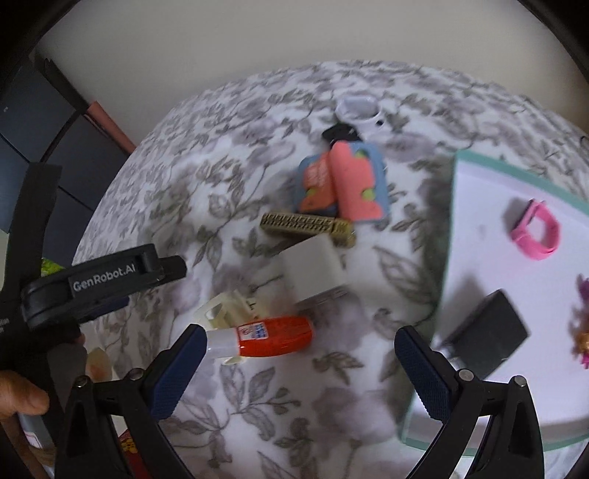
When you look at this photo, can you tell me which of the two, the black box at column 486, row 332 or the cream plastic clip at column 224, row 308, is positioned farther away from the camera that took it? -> The cream plastic clip.
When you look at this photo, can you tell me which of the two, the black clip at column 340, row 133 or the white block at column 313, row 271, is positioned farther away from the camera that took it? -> The black clip.
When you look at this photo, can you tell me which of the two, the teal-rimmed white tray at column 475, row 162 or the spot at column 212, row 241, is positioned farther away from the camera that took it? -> The spot at column 212, row 241.
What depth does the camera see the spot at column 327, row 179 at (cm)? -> 18.8 cm.
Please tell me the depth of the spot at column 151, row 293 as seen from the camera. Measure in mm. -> 242 mm.
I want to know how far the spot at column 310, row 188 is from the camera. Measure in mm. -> 195 mm.
